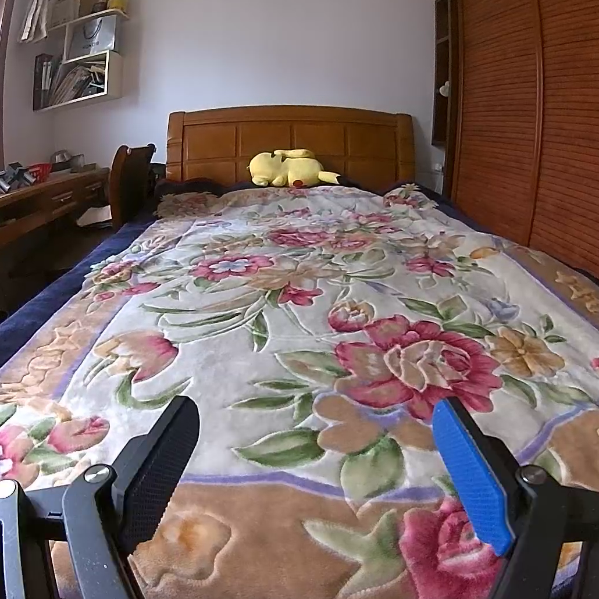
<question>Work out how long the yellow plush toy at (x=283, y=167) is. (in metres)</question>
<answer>0.377</answer>
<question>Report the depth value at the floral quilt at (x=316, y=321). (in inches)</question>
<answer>24.9</answer>
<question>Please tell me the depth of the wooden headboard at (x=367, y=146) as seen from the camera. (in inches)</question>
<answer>75.3</answer>
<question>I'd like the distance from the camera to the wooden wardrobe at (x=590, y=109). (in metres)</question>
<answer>0.720</answer>
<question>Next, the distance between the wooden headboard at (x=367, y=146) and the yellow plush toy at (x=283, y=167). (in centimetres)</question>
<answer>54.6</answer>
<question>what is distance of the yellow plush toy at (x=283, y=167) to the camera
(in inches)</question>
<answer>68.2</answer>
